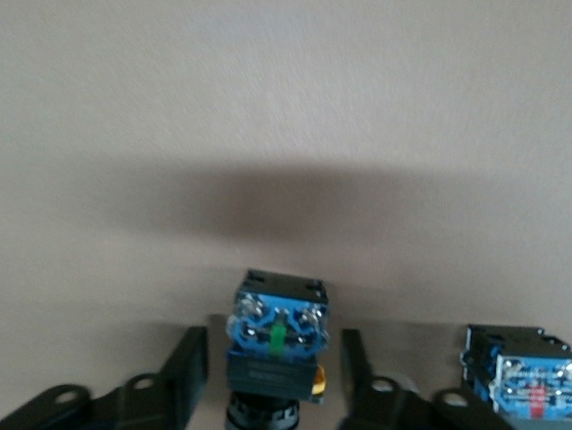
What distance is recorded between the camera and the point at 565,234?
159mm

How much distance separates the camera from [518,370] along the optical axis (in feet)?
0.465

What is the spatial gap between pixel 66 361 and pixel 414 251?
159mm

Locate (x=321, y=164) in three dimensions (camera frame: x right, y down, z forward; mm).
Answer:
(15, -21, 159)

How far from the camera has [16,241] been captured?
170mm

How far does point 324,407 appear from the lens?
0.177 metres

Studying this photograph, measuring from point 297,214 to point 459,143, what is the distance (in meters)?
0.072

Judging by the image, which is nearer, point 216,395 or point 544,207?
point 544,207

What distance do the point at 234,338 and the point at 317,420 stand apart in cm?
6.7

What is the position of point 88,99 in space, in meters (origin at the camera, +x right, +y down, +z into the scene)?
(-0.079, -0.046, 0.159)

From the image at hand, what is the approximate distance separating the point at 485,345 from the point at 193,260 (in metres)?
0.123

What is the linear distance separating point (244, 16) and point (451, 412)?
5.88 inches

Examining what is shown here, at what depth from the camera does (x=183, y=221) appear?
0.544ft

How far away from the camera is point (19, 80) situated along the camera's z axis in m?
0.159

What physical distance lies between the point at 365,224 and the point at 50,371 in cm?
15.2

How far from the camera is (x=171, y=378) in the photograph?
0.405ft

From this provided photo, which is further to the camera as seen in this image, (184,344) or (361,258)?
(361,258)

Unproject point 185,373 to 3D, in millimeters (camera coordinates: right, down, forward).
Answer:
(-33, 52, 132)

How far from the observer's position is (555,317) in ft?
0.542

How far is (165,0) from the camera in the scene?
152 millimetres
